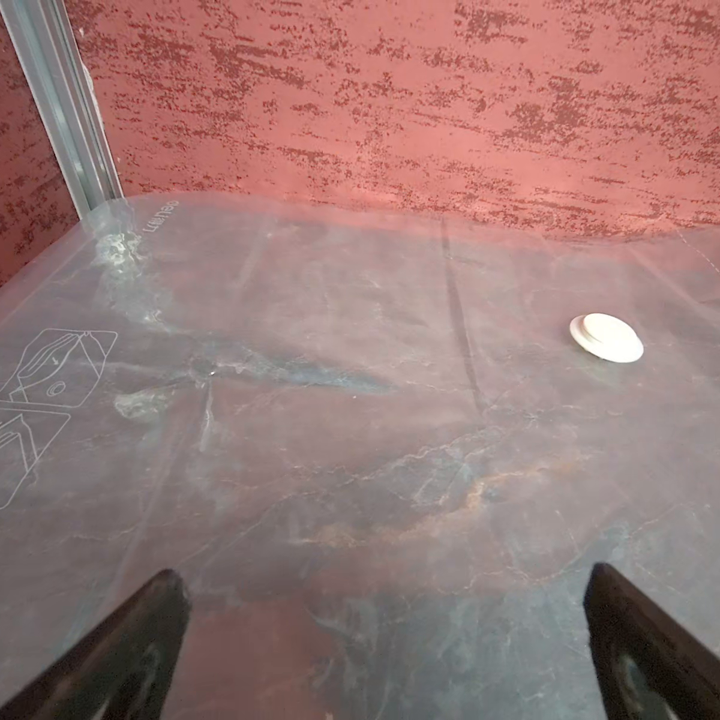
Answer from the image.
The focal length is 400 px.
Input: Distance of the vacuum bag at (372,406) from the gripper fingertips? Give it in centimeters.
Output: Roughly 16.3 centimeters.
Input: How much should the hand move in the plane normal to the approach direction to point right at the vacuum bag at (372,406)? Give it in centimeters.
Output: 0.8 centimeters to the left, then 5.5 centimeters down.
